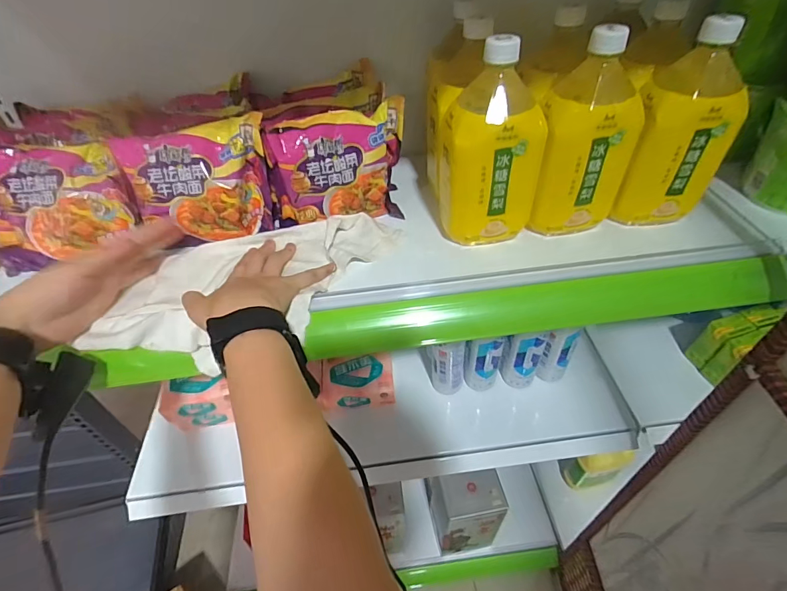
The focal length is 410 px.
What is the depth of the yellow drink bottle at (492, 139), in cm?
42.5
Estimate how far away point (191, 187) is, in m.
0.453
